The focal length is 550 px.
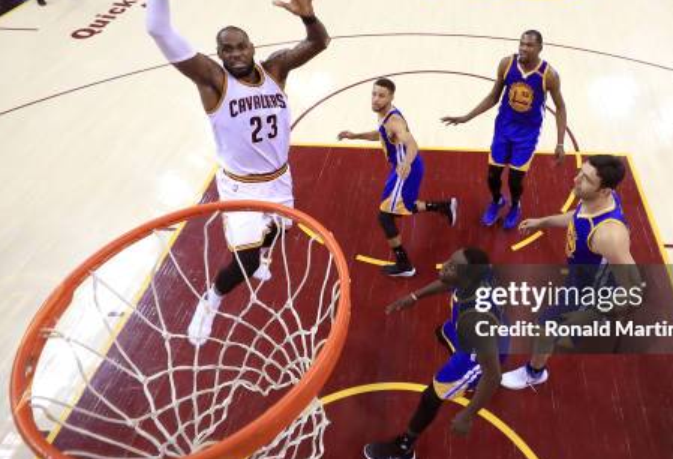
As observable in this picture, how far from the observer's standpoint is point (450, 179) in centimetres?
499

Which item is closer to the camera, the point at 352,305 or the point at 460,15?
the point at 352,305

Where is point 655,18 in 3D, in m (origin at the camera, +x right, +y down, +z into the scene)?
(4.71, -3.10, 7.70)

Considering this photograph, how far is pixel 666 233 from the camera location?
438cm

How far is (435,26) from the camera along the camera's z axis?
25.2ft

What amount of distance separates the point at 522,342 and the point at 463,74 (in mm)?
3973

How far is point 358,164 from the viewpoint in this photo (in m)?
5.17

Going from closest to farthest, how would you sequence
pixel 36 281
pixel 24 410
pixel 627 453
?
pixel 24 410, pixel 627 453, pixel 36 281

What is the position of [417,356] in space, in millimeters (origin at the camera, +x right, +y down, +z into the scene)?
(528, 815, 3577)

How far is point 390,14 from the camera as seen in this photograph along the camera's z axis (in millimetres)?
8068

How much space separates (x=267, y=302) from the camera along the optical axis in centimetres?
395

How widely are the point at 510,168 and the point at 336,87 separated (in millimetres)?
2845

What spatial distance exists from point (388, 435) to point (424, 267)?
1.36 metres

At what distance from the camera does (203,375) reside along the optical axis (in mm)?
3577

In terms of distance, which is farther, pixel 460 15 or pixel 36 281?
pixel 460 15

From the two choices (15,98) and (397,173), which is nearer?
(397,173)

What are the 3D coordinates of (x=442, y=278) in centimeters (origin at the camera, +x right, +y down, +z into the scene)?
(49, 22, 251)

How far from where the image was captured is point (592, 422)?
10.5ft

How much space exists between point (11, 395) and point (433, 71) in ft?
19.0

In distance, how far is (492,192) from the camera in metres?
4.41

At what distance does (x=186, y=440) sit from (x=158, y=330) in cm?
112

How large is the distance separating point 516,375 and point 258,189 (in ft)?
6.40

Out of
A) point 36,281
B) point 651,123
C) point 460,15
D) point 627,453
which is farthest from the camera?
point 460,15
